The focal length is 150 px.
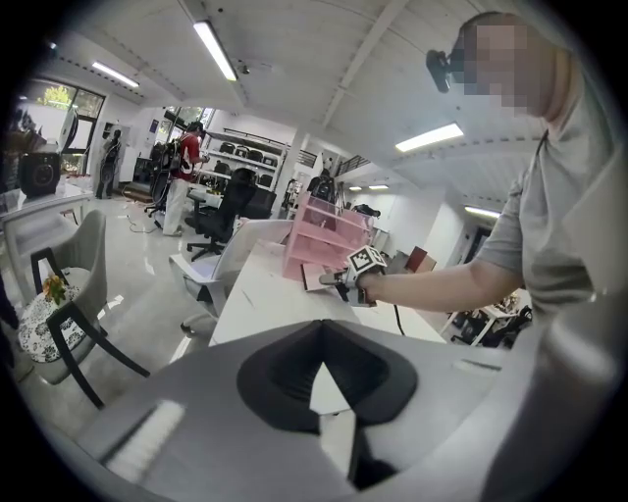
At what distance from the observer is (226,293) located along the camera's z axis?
0.639 meters

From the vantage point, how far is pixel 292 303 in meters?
0.377

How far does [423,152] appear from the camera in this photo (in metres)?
2.279

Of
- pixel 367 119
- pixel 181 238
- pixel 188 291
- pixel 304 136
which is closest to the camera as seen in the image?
pixel 188 291

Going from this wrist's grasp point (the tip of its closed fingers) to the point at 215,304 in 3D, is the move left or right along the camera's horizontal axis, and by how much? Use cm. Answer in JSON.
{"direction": "left", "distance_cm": 47.3}

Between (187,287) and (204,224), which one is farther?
(204,224)

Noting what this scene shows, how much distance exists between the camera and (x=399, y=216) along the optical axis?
4.328 metres

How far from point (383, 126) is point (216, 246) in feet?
11.057

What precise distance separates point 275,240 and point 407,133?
2.994 metres

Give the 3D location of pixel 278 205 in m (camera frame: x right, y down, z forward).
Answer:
(-0.912, -1.054, 3.318)

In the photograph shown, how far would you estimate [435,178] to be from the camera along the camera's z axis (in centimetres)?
300.5

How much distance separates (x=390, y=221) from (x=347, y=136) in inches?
117.16

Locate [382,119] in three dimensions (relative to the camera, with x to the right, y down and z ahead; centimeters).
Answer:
(111.7, -226.4, 192.4)

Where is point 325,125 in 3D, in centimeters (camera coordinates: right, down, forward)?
(17.0, -266.1, 257.9)

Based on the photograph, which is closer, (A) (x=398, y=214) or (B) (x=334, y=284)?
(B) (x=334, y=284)

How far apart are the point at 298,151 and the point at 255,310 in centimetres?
362.0

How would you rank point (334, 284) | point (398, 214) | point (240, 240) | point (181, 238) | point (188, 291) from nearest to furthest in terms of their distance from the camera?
point (334, 284) → point (240, 240) → point (188, 291) → point (181, 238) → point (398, 214)

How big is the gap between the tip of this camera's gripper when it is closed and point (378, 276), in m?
0.302

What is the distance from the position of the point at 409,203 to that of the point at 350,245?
15.391 ft

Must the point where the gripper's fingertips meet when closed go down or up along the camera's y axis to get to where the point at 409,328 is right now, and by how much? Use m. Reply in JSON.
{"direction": "down", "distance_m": 0.219}

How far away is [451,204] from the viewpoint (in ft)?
10.433

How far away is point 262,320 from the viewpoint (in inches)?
11.36

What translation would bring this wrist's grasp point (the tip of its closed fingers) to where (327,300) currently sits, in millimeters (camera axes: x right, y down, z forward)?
(23, 103, 334)

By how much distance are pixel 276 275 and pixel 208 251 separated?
1.663 meters

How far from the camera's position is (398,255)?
3.734m

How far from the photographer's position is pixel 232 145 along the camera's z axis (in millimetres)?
2413

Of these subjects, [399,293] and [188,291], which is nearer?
[399,293]
